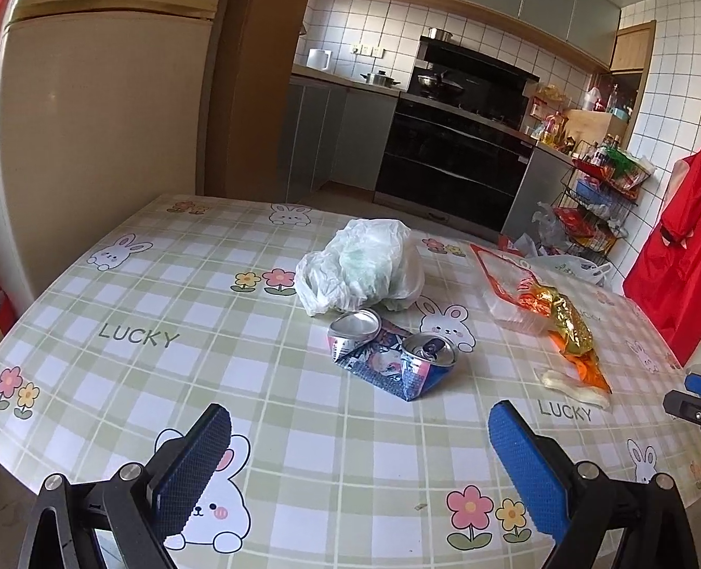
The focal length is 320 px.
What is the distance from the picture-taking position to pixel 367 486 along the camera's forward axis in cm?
19.6

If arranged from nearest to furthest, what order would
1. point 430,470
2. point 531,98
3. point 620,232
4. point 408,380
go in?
point 430,470, point 408,380, point 620,232, point 531,98

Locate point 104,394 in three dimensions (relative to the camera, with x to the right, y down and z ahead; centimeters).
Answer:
(-21.3, 8.8, 20.3)

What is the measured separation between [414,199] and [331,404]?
80.05 inches

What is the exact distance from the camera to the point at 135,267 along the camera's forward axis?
350 millimetres

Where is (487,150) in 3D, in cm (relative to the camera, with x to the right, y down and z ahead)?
(86.7, -88.3, 180.1)

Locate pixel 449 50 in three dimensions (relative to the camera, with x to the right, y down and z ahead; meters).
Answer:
(0.710, -1.756, 1.817)

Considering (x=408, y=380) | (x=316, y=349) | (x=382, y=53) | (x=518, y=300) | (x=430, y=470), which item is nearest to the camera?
(x=430, y=470)

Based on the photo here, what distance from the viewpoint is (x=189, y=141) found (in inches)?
24.19

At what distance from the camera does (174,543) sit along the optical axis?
129 millimetres

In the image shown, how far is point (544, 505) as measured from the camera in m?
0.058

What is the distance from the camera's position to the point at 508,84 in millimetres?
1861

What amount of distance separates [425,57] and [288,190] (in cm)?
158.6

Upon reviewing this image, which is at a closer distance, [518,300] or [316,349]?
[316,349]

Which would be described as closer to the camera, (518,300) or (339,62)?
(518,300)

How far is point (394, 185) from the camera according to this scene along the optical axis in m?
2.092

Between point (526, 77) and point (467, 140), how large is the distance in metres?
0.869

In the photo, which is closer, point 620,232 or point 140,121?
point 140,121

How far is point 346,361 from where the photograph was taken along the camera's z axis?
11.52 inches

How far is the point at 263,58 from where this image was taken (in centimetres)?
65.7

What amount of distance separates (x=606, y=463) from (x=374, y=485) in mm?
273

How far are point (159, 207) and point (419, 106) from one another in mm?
1777

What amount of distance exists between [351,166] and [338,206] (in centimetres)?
36.0
